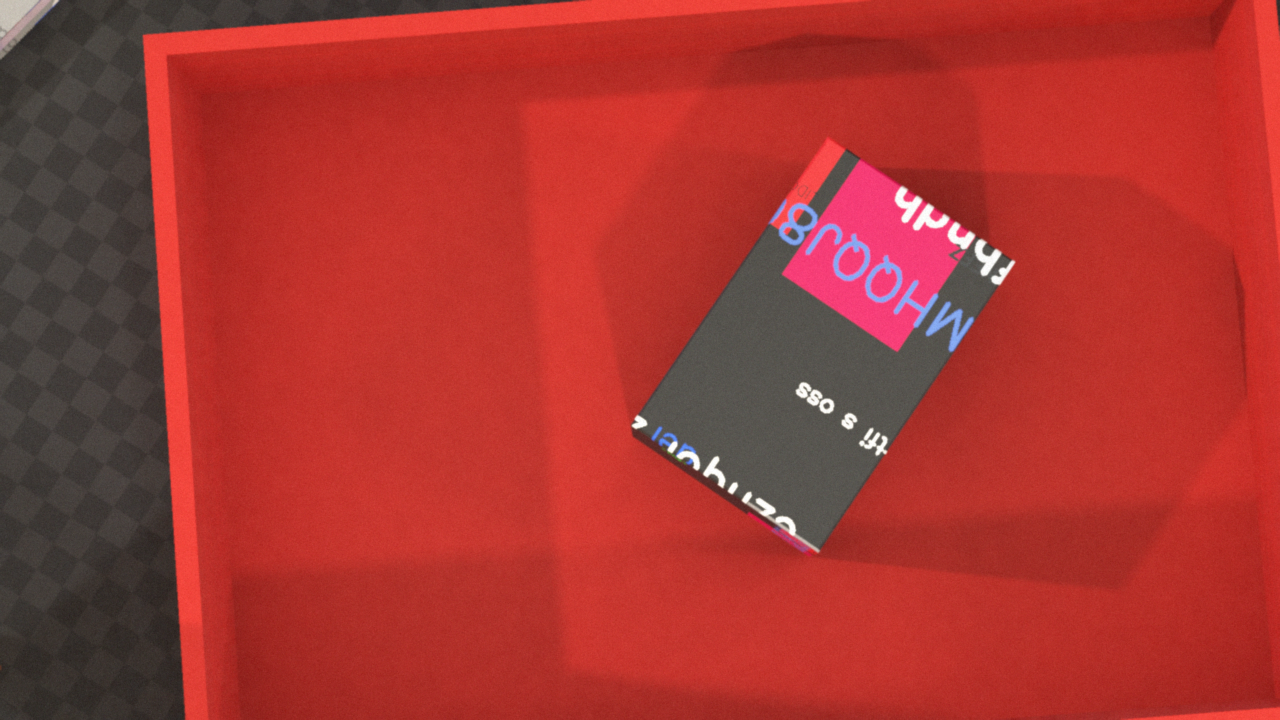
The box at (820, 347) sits 95 centimetres from the camera.
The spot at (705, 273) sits 101 centimetres from the camera.
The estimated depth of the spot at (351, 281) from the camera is 101 centimetres.
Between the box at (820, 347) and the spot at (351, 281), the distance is 18 centimetres.
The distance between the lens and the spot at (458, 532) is 101 centimetres.
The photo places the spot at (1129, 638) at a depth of 100 centimetres.
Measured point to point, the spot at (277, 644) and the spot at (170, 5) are 23 centimetres apart.
